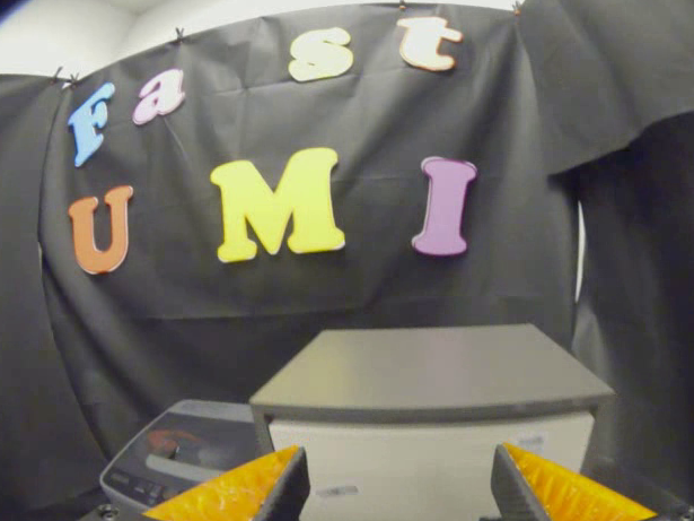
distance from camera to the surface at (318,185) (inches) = 37.3
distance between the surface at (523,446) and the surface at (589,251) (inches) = 26.9
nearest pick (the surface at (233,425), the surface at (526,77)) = surface at (233,425)
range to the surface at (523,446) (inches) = 11.8
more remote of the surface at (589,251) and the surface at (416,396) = surface at (589,251)
